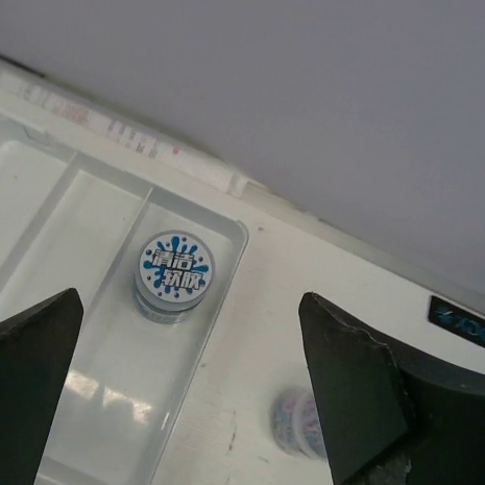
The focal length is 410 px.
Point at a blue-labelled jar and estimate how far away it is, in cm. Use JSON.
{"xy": [175, 266], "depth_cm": 32.7}
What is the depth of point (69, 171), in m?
0.396
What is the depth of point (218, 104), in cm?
40.0
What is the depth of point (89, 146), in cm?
42.7
